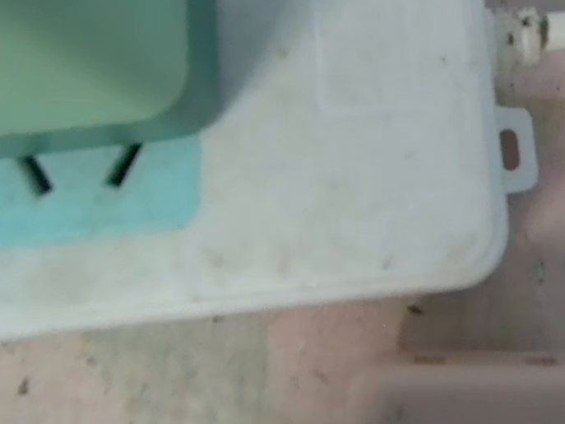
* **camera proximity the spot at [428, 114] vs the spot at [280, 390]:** the spot at [428, 114]
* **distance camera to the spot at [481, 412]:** 3.0 inches
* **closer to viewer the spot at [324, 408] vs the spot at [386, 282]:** the spot at [386, 282]
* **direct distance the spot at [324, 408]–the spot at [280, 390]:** 0.4 inches
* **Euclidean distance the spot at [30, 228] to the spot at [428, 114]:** 2.3 inches
